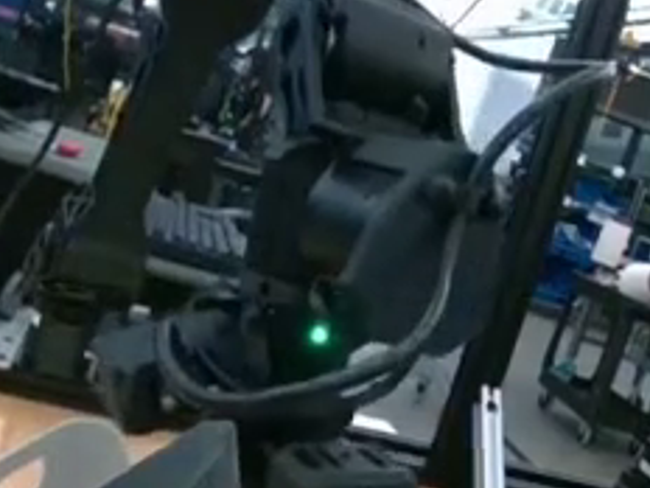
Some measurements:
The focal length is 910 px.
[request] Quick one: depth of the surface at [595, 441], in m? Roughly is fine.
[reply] 4.34 metres
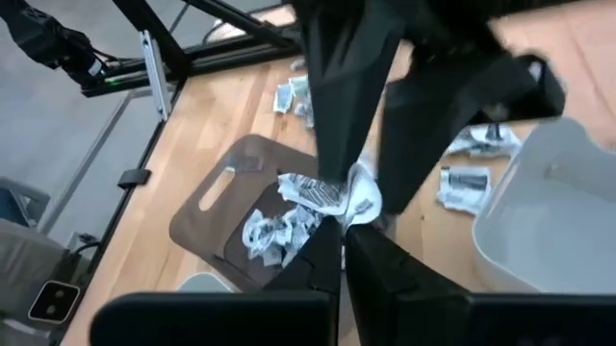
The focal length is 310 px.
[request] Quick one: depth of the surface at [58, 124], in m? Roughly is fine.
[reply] 2.46 metres
